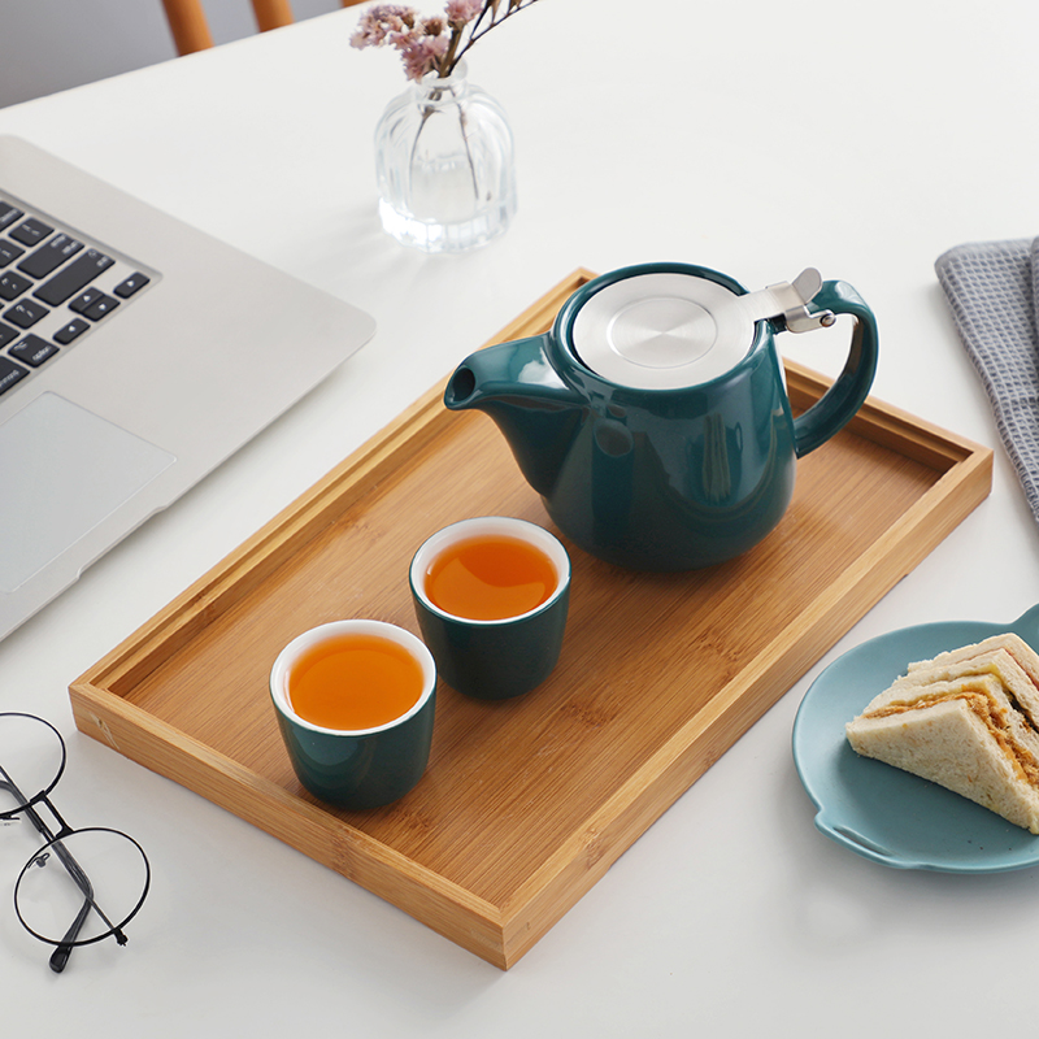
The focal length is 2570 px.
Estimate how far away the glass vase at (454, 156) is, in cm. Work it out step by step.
Edge pixels: (460, 61), (460, 250)
True size ≈ 9.9 cm
Size in the image = 250 − 61 = 189 px
Depth = focal length × true size / size in the image = 2570 × 9.9 / 189 = 134.6 cm
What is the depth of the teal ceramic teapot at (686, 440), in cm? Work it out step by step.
Edge pixels: (443, 394), (866, 394)
True size ≈ 18.4 cm
Size in the image = 866 − 443 = 423 px
Depth = focal length × true size / size in the image = 2570 × 18.4 / 423 = 111.8 cm
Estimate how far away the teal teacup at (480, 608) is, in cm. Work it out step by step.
Edge pixels: (490, 516), (490, 699)
True size ≈ 7.9 cm
Size in the image = 699 − 516 = 183 px
Depth = focal length × true size / size in the image = 2570 × 7.9 / 183 = 110.9 cm
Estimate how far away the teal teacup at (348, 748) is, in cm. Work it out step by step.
Edge pixels: (354, 619), (354, 810)
True size ≈ 7.9 cm
Size in the image = 810 − 619 = 191 px
Depth = focal length × true size / size in the image = 2570 × 7.9 / 191 = 106.3 cm
